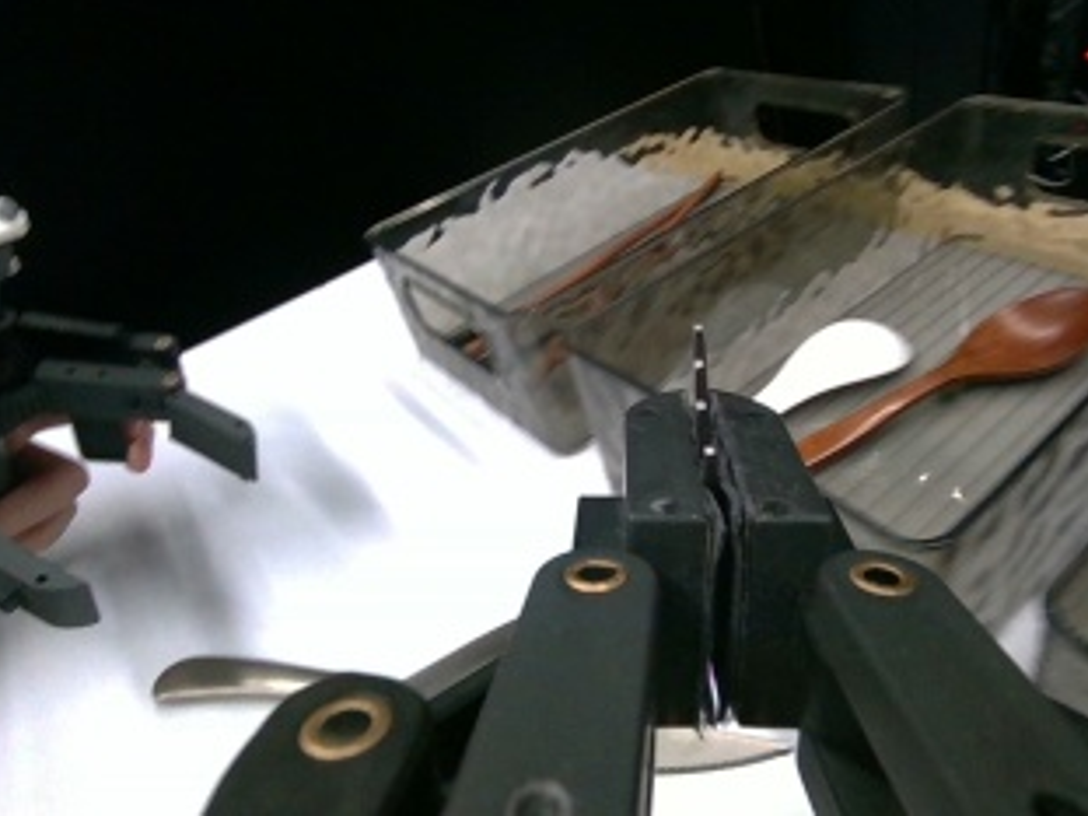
Work out how long the white spoon @ column 851, row 351 is.
approx. 6.2 centimeters
Give me the depth of the white spoon @ column 851, row 351.
approx. 33.3 centimeters
